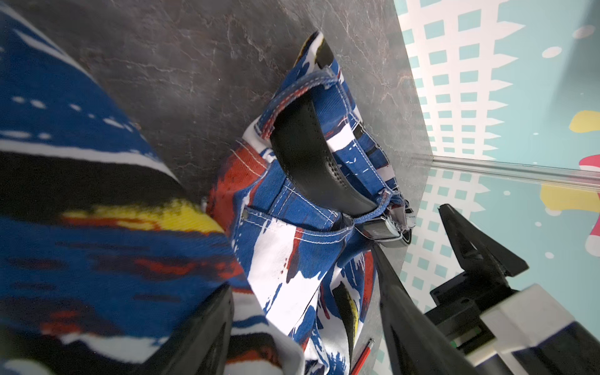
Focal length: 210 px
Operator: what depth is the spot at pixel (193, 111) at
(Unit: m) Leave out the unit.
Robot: 0.141
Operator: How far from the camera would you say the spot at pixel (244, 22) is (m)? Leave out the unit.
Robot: 0.156
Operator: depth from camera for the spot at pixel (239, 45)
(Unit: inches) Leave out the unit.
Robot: 6.1
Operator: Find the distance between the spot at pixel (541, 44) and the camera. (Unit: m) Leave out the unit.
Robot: 0.332
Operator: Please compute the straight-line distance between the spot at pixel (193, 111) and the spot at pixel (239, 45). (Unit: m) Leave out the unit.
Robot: 0.059
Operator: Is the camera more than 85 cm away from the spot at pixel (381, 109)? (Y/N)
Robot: N
